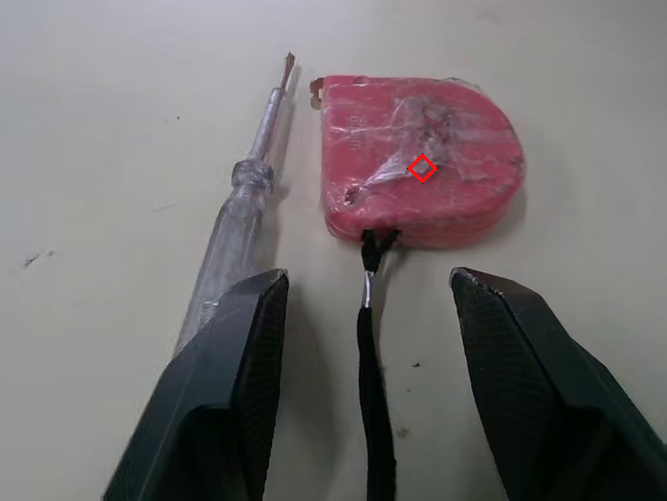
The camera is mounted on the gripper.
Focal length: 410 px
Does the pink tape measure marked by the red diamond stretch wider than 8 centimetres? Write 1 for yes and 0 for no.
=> 0
